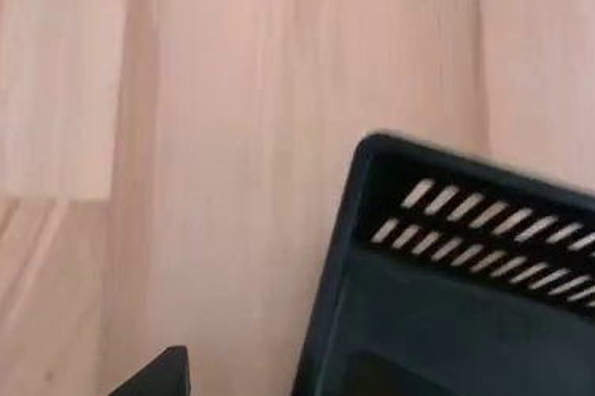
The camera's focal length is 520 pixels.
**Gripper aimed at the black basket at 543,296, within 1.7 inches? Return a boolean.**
false

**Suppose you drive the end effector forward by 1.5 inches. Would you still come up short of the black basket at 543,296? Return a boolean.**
true

